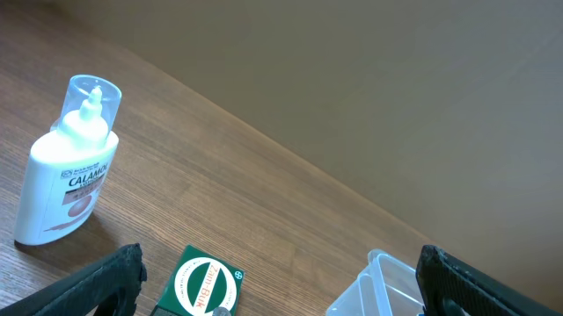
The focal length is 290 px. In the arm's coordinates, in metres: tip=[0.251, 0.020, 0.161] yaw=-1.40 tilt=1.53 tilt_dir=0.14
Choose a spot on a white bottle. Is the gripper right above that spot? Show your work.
White bottle: pixel (71, 154)
Going straight down, the gripper lands: below the picture
Gap right in the picture ~ -0.110 m
Gap up in the picture ~ 0.097 m
Picture right, in the arm's axes = (cos(yaw), sin(yaw)) = (cos(-1.40), sin(-1.40)) = (0.170, -0.985)
Picture up, in the arm's axes = (-sin(yaw), cos(yaw)) = (0.985, 0.170)
Move = gap right * picture right + gap up * picture up = -0.110 * (0.170, -0.985) + 0.097 * (0.985, 0.170) = (0.077, 0.125) m
Goal = tip + move = (0.251, 0.020) + (0.077, 0.125) = (0.328, 0.145) m
Length of the move = sqrt(0.077**2 + 0.125**2) = 0.147 m
Lined up (within 0.02 m)? 0.147 >= 0.02, so no
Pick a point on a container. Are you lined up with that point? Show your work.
Container: pixel (382, 294)
Going straight down, the gripper lands: below the picture
Gap right in the picture ~ 0.149 m
Gap up in the picture ~ 0.089 m
Picture right, in the arm's axes = (cos(yaw), sin(yaw)) = (cos(-1.40), sin(-1.40)) = (0.170, -0.985)
Picture up, in the arm's axes = (-sin(yaw), cos(yaw)) = (0.985, 0.170)
Move = gap right * picture right + gap up * picture up = 0.149 * (0.170, -0.985) + 0.089 * (0.985, 0.170) = (0.113, -0.132) m
Goal = tip + move = (0.251, 0.020) + (0.113, -0.132) = (0.364, -0.112) m
Length of the move = sqrt(0.113**2 + (-0.132)**2) = 0.174 m
Lined up (within 0.02 m)? 0.174 >= 0.02, so no
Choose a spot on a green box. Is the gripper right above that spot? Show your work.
Green box: pixel (204, 285)
Going straight down, the gripper lands: below the picture
Gap right in the picture ~ 0.016 m
Gap up in the picture ~ 0.091 m
Picture right, in the arm's axes = (cos(yaw), sin(yaw)) = (cos(-1.40), sin(-1.40)) = (0.170, -0.985)
Picture up, in the arm's axes = (-sin(yaw), cos(yaw)) = (0.985, 0.170)
Move = gap right * picture right + gap up * picture up = 0.016 * (0.170, -0.985) + 0.091 * (0.985, 0.170) = (0.092, 0.000) m
Goal = tip + move = (0.251, 0.020) + (0.092, 0.000) = (0.343, 0.020) m
Length of the move = sqrt(0.092**2 + 0.000**2) = 0.092 m
Lined up (within 0.02 m)? 0.092 >= 0.02, so no
